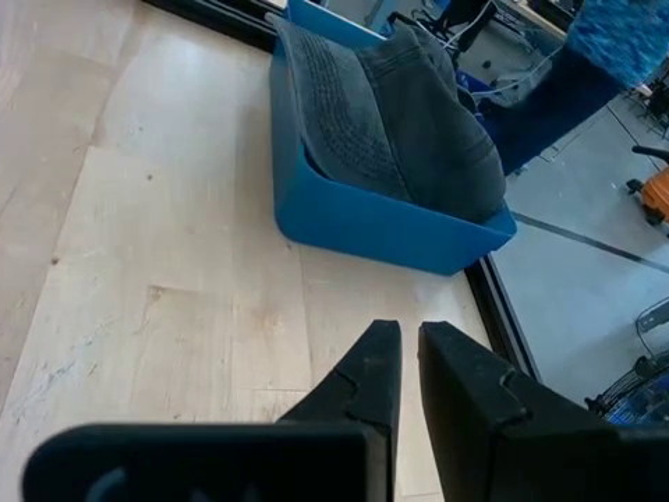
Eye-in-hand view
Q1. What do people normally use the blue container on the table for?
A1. It is normally used for holding and storing things.

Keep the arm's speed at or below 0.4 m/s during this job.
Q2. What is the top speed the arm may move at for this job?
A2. The arm may move at up to 0.4 m/s.

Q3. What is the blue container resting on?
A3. The wooden table

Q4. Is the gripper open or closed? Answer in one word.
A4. Open

Q5. How far away along the pointing direction is the grey hat at (383, 120) from the gripper fingertips (inches)? Number only.
A5. 11.7

